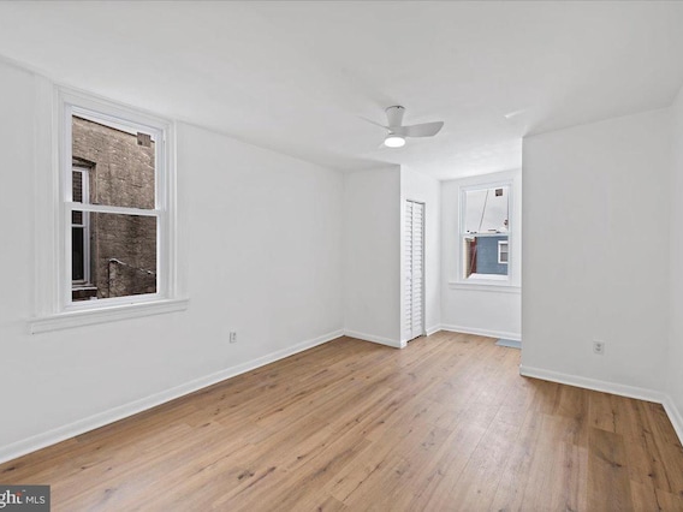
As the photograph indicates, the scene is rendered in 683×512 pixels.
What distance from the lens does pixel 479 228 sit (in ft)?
17.4

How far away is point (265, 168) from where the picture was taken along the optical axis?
4.01 meters

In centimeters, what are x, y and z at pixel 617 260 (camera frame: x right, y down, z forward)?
(262, 4, 304)

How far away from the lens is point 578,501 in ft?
5.81

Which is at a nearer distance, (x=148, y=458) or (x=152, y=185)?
(x=148, y=458)

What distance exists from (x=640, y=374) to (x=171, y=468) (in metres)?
3.92

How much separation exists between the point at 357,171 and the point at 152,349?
138 inches

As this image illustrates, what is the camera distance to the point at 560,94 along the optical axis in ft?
8.29

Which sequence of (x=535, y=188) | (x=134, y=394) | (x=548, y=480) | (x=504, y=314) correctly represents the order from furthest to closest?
(x=504, y=314)
(x=535, y=188)
(x=134, y=394)
(x=548, y=480)

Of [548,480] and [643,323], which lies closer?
[548,480]

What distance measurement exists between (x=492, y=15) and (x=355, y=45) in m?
0.75

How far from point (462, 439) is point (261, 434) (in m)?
1.50

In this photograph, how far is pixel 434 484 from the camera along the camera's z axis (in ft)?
6.37

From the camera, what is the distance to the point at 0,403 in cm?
224

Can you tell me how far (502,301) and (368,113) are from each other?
366 cm

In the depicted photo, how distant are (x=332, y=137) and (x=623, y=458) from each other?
11.7 ft

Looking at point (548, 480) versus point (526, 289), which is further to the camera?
point (526, 289)

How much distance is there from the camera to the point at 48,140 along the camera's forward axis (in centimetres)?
245

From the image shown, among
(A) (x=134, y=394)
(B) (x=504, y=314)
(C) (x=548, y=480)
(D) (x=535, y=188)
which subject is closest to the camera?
(C) (x=548, y=480)

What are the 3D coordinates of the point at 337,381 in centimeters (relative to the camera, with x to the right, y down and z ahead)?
(-4, 133, 349)

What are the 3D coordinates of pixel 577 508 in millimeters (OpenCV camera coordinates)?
(1266, 1354, 1724)

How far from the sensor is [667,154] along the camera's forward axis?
9.19 ft

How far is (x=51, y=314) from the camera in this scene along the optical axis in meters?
2.45
